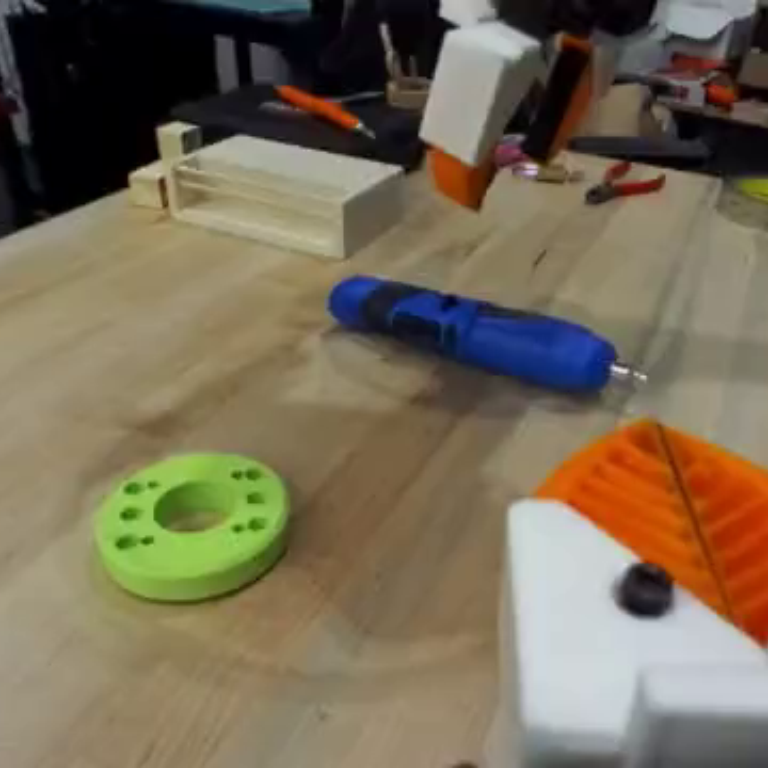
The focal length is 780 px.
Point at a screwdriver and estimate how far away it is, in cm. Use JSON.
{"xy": [523, 344], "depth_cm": 49.7}
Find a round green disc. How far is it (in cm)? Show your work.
Pixel: (190, 521)
Endpoints: (94, 528), (284, 528)
Apparent size = 284 - 94 = 190 px
Physical size: about 8.6 cm
Distance = focal length * physical size / apparent size = 780 * 8.6 / 190 = 35.3 cm
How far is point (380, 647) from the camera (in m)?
0.34
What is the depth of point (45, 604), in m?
0.34
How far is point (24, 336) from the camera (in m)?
0.53
